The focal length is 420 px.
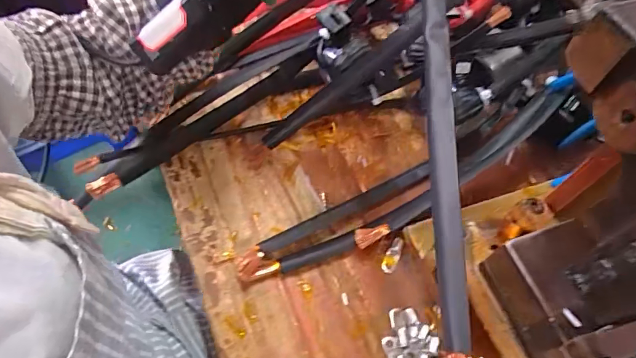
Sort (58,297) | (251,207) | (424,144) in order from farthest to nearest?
(424,144)
(251,207)
(58,297)

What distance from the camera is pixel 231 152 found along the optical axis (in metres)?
0.434

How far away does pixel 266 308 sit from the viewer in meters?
0.355

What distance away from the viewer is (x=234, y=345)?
1.101 feet

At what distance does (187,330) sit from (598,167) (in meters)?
0.386

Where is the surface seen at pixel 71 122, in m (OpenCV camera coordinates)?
(-0.191, -0.044, 0.327)

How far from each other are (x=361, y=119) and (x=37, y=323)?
0.360 meters

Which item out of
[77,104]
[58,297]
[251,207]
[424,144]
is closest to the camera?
[58,297]

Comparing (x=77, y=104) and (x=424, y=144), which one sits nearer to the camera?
(x=77, y=104)

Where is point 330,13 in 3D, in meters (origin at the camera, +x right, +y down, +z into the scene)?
(0.013, -0.165, 0.421)

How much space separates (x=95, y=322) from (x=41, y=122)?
16.9 centimetres

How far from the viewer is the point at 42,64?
286 millimetres

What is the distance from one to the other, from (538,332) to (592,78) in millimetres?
151

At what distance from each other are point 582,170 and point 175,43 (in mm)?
303

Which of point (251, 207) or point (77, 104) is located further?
point (251, 207)

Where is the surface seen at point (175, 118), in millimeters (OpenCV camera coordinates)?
(-145, -62, 430)

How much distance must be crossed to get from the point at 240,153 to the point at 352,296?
0.180 meters

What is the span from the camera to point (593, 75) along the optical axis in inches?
8.51

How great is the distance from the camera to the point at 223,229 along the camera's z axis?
0.386 m

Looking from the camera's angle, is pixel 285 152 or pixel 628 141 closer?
pixel 628 141

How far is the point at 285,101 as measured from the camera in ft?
1.554

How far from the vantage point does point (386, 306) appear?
366 mm

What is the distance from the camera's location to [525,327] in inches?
10.52
